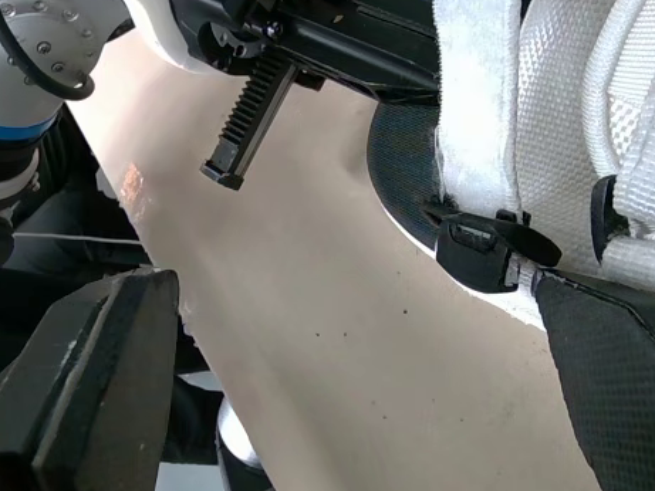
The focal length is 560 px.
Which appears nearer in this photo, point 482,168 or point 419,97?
point 482,168

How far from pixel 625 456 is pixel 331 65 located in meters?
0.112

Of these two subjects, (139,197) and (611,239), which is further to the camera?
(139,197)

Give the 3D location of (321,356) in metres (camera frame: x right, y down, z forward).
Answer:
(-0.002, 0.037, 0.188)

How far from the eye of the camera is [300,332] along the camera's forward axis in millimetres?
197

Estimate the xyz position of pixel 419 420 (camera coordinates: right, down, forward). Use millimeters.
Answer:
(26, 49, 159)

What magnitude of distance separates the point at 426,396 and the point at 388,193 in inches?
2.30

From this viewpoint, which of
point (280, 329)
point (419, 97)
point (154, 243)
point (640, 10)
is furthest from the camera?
point (154, 243)

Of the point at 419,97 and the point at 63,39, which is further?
the point at 63,39

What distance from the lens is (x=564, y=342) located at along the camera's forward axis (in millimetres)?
89

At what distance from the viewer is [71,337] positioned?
0.224ft

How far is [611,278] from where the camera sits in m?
0.095

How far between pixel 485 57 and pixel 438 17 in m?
0.012

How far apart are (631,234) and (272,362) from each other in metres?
0.139

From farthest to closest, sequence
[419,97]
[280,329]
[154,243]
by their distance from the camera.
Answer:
1. [154,243]
2. [280,329]
3. [419,97]

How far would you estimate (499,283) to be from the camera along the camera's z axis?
106 millimetres

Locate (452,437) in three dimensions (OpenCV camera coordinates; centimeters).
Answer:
(3.3, 5.2, 15.2)

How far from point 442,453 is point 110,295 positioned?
0.110 metres

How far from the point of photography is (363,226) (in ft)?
0.611

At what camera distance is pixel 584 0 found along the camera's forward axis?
105 millimetres

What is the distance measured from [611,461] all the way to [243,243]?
171 millimetres

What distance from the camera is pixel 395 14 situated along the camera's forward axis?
13.6 centimetres

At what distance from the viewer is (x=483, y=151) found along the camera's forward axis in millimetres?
101
